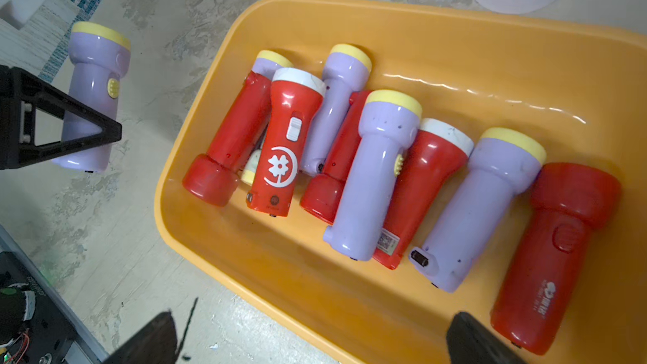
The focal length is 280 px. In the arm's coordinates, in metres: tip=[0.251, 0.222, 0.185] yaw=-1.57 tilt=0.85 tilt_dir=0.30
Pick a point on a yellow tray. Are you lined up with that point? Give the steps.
Yellow tray: pixel (606, 95)
Going straight down, the gripper lands at: (374, 300)
Offset right in the image ≈ 0.180 m
Offset up in the image ≈ 0.136 m
Image right, in the arm's axes = (cos(yaw), sin(yaw)) = (cos(-1.57), sin(-1.57)) = (0.001, -1.000)
Image up, in the arm's axes = (-sin(yaw), cos(yaw)) = (1.000, 0.001)
Move = offset right × image right + offset up × image up = 0.180 × (0.001, -1.000) + 0.136 × (1.000, 0.001) = (0.136, -0.180) m
New position = tip + move = (0.251, 0.222) + (0.136, -0.180) = (0.387, 0.042) m
Length of the move = √(0.136² + (-0.180)²) = 0.226 m
Lined up (within 0.02 m)? 0.226 ≥ 0.02, so no
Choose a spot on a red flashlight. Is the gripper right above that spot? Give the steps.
Red flashlight: pixel (297, 88)
Going straight down, the gripper lands at: (374, 300)
Offset right in the image ≈ -0.045 m
Offset up in the image ≈ 0.157 m
Image right, in the arm's axes = (cos(yaw), sin(yaw)) = (cos(-1.57), sin(-1.57)) = (0.001, -1.000)
Image up, in the arm's axes = (-sin(yaw), cos(yaw)) = (1.000, 0.001)
Move = offset right × image right + offset up × image up = -0.045 × (0.001, -1.000) + 0.157 × (1.000, 0.001) = (0.157, 0.045) m
New position = tip + move = (0.251, 0.222) + (0.157, 0.045) = (0.408, 0.267) m
Length of the move = √(0.157² + 0.045²) = 0.163 m
Lined up (within 0.02 m)? 0.163 ≥ 0.02, so no
